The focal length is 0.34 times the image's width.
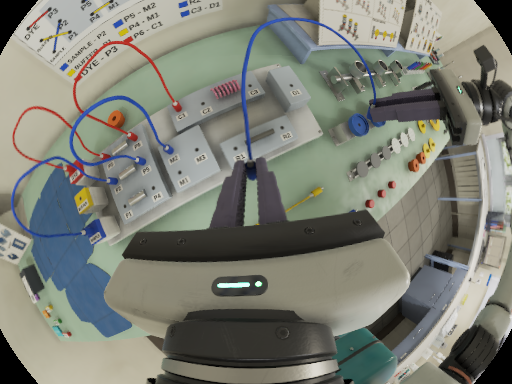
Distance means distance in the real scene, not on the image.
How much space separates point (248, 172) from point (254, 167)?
0.034ft

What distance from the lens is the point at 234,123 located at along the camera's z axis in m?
0.317

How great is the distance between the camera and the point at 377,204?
393 mm

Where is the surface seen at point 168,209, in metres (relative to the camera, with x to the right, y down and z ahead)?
(-0.165, 0.033, 0.301)

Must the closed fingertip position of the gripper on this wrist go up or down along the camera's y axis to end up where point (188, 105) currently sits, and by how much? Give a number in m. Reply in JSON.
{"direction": "up", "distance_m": 0.136}

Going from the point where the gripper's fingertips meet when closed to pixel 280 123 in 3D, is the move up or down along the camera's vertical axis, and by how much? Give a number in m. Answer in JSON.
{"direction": "up", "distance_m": 0.100}

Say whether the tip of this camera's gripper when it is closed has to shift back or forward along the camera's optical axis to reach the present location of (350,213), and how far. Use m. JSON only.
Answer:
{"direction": "back", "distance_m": 0.129}

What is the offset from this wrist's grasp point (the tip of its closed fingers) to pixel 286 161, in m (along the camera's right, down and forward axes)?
(0.070, -0.036, 0.154)

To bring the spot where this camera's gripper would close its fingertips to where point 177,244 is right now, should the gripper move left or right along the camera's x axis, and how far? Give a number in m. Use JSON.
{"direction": "left", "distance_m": 0.031}

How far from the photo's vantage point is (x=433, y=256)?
130.7 cm

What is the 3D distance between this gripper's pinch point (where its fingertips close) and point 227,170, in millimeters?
119

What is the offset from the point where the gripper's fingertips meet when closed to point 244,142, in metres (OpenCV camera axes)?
(-0.015, -0.059, 0.095)

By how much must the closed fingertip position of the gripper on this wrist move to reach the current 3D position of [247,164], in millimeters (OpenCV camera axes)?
(-4, -3, -9)

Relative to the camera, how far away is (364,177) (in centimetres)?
38.7

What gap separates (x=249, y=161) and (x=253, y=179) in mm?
29

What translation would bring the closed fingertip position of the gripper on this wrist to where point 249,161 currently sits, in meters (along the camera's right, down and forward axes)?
(-0.002, -0.006, -0.014)

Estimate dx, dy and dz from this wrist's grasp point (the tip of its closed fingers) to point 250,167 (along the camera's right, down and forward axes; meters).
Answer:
(-0.001, 0.000, -0.009)

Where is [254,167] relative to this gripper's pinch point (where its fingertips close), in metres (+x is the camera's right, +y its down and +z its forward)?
(0.004, 0.000, -0.009)

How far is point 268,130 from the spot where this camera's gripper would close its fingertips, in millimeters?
127
